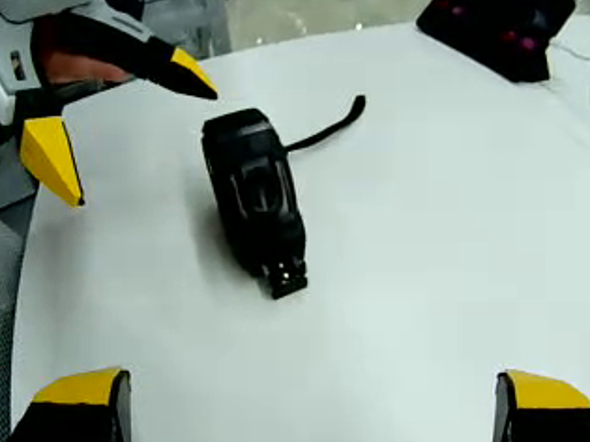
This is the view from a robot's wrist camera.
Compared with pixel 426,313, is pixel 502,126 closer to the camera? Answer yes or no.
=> no
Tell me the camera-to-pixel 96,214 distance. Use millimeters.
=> 308 millimeters
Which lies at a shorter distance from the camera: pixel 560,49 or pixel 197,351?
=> pixel 197,351
